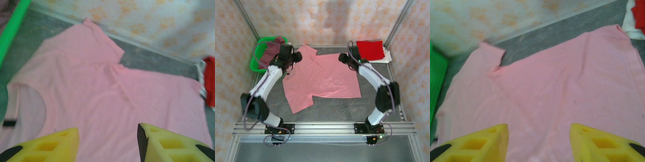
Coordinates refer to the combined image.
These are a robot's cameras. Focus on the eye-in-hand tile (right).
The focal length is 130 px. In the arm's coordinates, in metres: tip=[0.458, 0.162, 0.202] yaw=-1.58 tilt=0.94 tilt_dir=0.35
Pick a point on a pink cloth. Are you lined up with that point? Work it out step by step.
Pink cloth: at (558, 84)
Where the gripper would land, going straight down: (581, 132)
Offset right in the picture ≈ -0.041 m
Offset up in the picture ≈ 0.104 m
Picture right, in the arm's axes = (cos(yaw), sin(yaw)) = (cos(-1.58), sin(-1.58)) = (-0.009, -1.000)
Picture up, in the arm's axes = (-sin(yaw), cos(yaw)) = (1.000, -0.009)
Move = offset right × picture right + offset up × picture up = -0.041 × (-0.009, -1.000) + 0.104 × (1.000, -0.009) = (0.104, 0.040) m
Goal = tip + move = (0.458, 0.162) + (0.104, 0.040) = (0.562, 0.202) m
Distance to move = √(0.104² + 0.040²) = 0.111 m
Lined up (within 0.02 m)? 0.111 ≥ 0.02, so no
